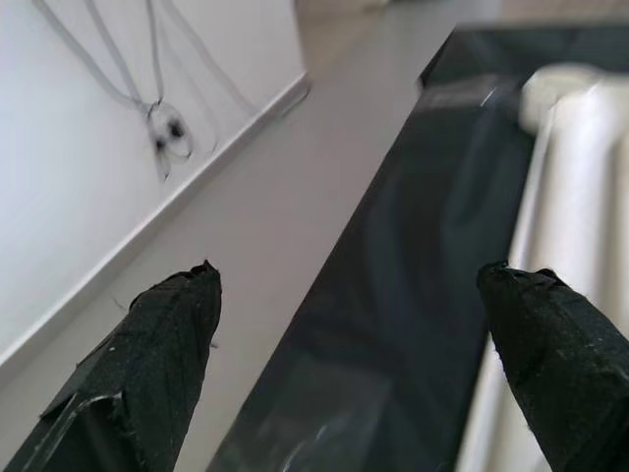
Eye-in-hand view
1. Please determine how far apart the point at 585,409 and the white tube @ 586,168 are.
The distance is about 20.4 cm.
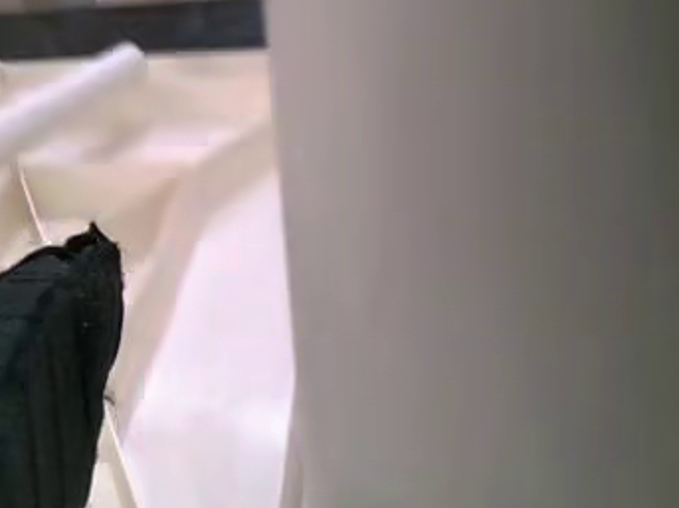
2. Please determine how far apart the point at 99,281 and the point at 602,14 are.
The distance is about 6.8 cm.
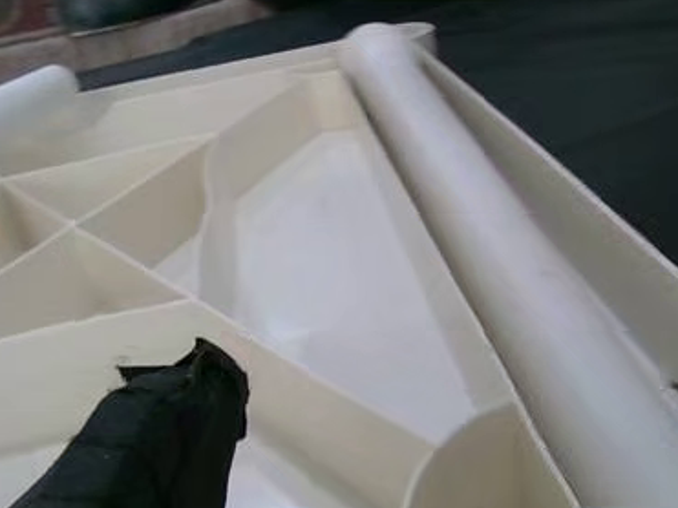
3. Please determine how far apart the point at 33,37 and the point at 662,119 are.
The distance is about 90.1 cm.
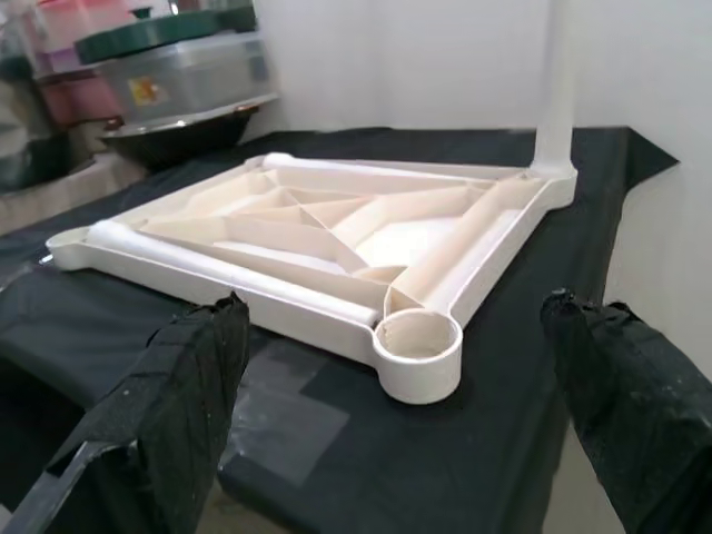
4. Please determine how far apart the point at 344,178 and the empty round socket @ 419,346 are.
The distance is about 39.6 cm.
